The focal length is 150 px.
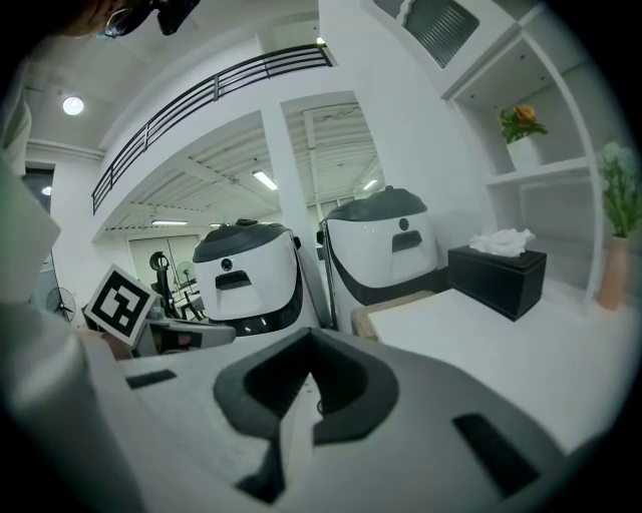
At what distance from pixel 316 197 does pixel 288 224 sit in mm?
3989

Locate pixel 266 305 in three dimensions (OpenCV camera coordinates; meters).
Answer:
(-0.204, 0.209, 0.628)

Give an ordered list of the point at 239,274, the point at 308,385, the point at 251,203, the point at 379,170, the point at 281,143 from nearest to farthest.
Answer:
the point at 308,385 < the point at 239,274 < the point at 281,143 < the point at 379,170 < the point at 251,203

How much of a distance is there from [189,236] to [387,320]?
251.97 inches

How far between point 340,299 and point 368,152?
11.825 feet

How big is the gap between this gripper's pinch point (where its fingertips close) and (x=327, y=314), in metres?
1.324

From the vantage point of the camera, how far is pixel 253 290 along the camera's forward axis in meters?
0.630

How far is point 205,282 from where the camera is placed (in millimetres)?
609

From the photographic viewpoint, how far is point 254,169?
268.2 centimetres

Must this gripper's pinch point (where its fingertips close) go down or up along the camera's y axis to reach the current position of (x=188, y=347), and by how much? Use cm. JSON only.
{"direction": "down", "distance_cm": 5.5}

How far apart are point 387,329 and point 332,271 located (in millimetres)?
615

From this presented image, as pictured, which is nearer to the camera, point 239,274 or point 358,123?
point 239,274

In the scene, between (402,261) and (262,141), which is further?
(262,141)

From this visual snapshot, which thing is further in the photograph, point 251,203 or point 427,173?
point 251,203

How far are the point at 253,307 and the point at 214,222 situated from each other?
206.26 inches

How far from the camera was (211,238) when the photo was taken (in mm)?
597

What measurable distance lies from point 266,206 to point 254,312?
4.585m

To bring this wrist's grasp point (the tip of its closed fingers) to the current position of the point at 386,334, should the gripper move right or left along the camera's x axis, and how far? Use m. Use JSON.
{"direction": "right", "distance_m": 0.140}

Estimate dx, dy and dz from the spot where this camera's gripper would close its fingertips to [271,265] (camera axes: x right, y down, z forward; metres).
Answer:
(-0.173, -0.019, 0.531)

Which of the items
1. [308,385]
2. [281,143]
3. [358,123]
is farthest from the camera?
[358,123]

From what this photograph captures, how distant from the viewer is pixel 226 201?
3.721m

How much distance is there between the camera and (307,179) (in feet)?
12.508

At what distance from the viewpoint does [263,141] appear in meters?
1.943

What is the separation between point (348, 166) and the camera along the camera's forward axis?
3604 millimetres

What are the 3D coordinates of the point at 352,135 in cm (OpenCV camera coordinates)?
(70.3, -218.0, 224.9)

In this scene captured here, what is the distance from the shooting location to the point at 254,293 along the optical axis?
2.064 ft

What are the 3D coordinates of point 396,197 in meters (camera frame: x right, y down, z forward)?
(0.362, -0.258, 0.587)
